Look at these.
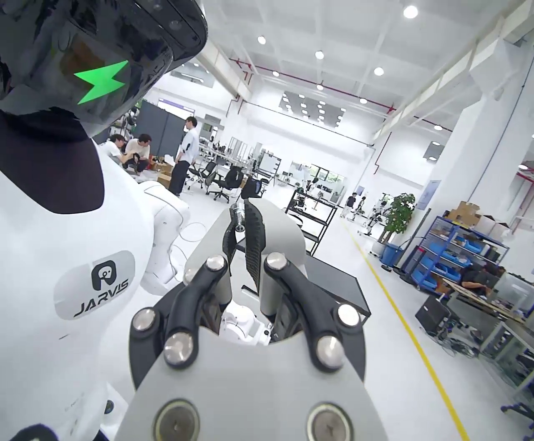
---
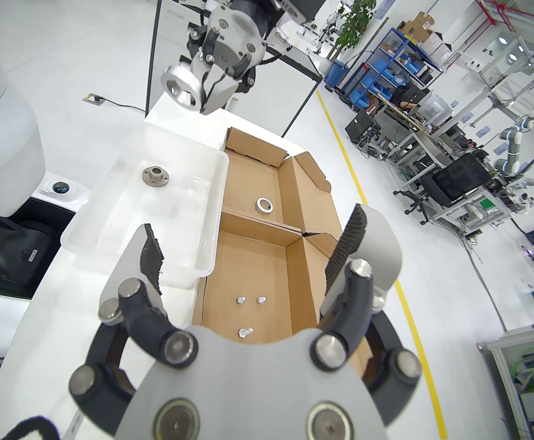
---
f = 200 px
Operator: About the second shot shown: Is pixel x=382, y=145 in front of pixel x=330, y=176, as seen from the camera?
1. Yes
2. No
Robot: 2. No
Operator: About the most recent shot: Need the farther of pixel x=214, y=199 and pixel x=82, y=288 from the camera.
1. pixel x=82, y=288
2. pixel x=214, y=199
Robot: 2. pixel x=214, y=199
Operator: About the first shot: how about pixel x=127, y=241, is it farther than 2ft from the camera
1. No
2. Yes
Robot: 1. No
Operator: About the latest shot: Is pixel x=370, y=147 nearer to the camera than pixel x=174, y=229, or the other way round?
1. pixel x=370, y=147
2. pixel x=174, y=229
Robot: 2. pixel x=174, y=229
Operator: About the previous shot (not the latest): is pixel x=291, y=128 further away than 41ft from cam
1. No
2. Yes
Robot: 1. No
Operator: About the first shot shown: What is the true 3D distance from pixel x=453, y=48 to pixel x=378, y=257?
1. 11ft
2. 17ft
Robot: 2. 17ft
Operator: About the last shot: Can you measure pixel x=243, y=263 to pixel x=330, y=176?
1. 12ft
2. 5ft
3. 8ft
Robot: 3. 8ft
